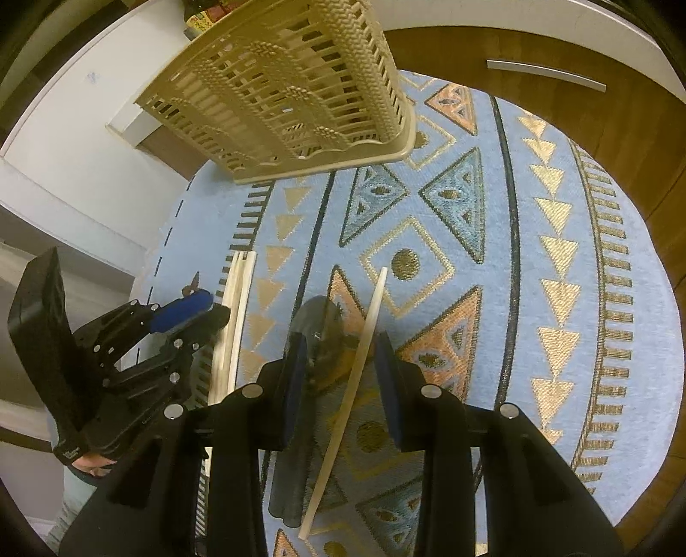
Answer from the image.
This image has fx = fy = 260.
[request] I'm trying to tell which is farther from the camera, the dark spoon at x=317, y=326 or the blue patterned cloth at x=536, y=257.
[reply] dark spoon
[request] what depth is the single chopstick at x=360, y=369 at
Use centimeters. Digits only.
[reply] 14.4
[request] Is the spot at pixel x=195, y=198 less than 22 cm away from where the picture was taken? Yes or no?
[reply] No
